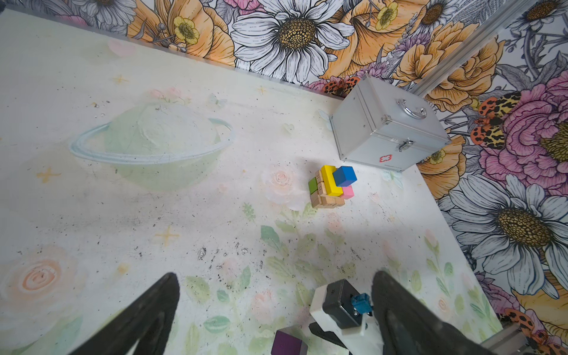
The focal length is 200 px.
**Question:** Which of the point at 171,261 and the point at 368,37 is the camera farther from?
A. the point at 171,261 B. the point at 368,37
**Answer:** B.

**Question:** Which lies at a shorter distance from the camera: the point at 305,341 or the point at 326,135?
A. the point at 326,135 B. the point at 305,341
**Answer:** B.

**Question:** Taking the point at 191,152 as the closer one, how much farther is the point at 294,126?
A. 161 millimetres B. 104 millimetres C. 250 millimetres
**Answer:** A.

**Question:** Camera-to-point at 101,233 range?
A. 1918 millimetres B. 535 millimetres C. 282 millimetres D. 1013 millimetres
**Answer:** C.

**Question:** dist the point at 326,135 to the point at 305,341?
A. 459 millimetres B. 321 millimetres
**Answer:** A.

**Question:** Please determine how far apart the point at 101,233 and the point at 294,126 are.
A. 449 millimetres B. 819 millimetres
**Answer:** A.

